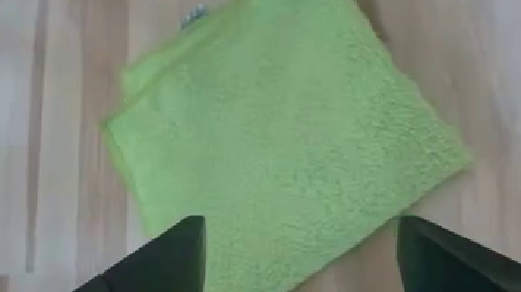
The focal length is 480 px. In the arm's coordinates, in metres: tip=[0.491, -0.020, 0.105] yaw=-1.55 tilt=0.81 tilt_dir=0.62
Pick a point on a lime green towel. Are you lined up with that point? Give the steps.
Lime green towel: at (275, 135)
Spot straight below the gripper: (415, 261)
Gap right in the image ≈ -0.065 m
Gap up in the image ≈ 0.066 m
Image right, in the arm's axes = (cos(yaw), sin(yaw)) = (cos(-1.55), sin(-1.55)) = (0.021, -1.000)
Image up, in the arm's axes = (-sin(yaw), cos(yaw)) = (1.000, 0.021)
Move = gap right × image right + gap up × image up = -0.065 × (0.021, -1.000) + 0.066 × (1.000, 0.021) = (0.065, 0.066) m
Goal = tip + move = (0.491, -0.020) + (0.065, 0.066) = (0.556, 0.046) m
Distance to move = √(0.065² + 0.066²) = 0.093 m
Lined up (within 0.02 m)? 0.093 ≥ 0.02, so no
